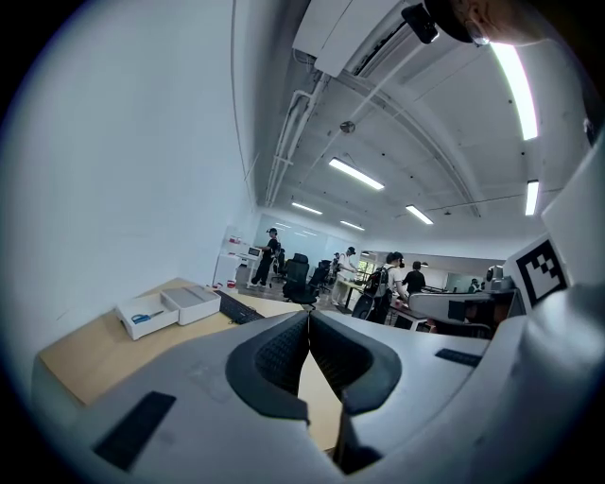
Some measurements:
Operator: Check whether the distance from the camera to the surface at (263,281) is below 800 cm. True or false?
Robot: true
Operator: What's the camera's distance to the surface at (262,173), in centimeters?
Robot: 387.8 cm
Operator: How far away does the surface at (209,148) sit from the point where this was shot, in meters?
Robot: 0.801 m
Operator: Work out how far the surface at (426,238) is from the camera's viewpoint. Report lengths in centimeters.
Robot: 407.7 cm
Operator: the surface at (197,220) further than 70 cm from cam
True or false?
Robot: true
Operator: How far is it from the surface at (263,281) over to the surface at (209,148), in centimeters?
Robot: 345.2 cm
